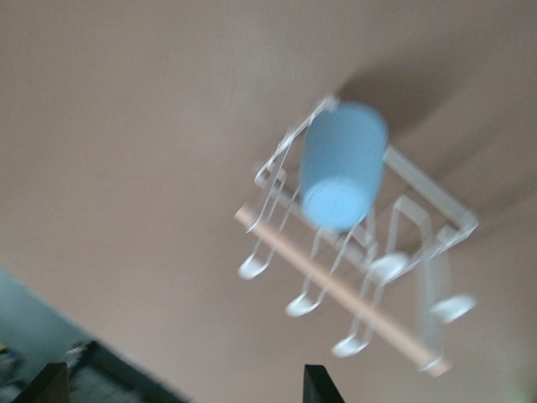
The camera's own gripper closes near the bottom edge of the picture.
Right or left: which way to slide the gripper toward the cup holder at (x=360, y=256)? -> Hmm, right.
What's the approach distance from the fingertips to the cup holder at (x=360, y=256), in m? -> Approximately 0.377 metres.
